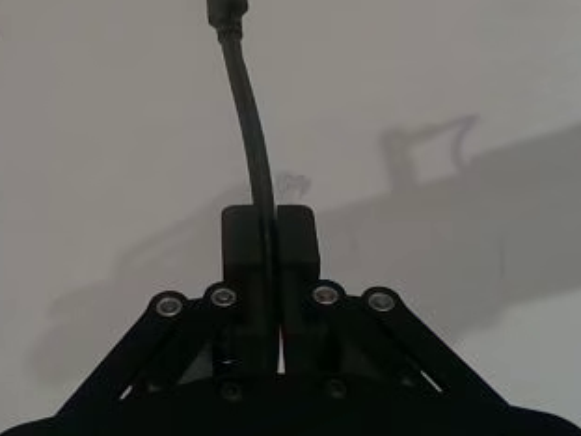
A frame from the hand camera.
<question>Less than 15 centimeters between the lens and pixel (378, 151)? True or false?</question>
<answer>False.</answer>
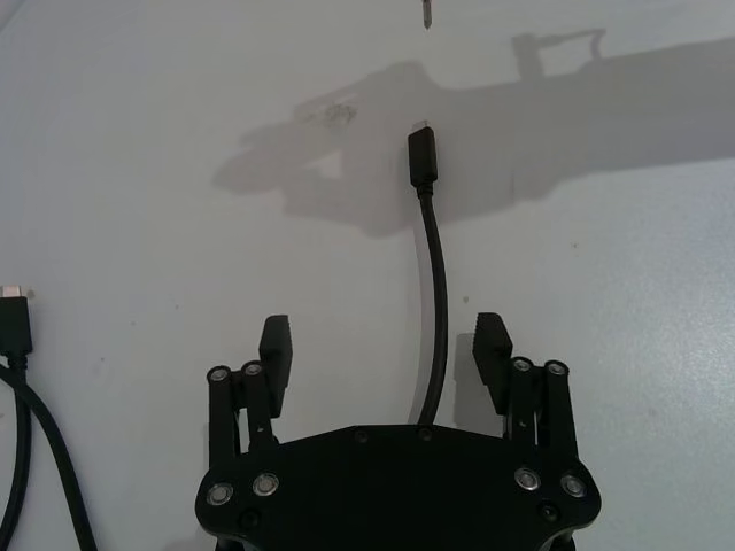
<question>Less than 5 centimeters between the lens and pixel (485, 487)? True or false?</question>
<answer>False.</answer>
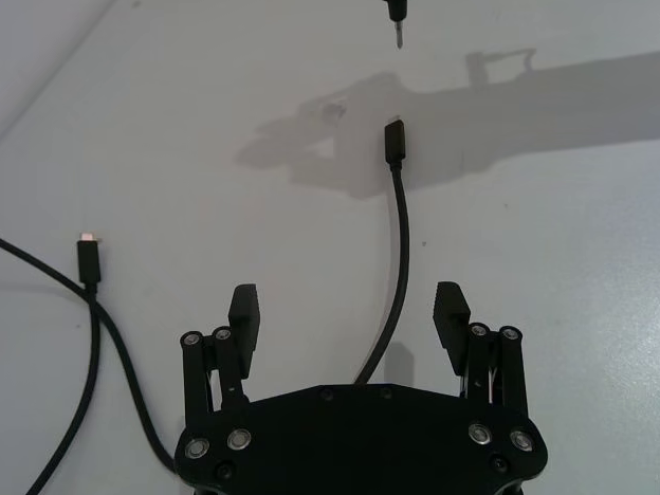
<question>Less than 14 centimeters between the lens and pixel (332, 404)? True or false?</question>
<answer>True.</answer>
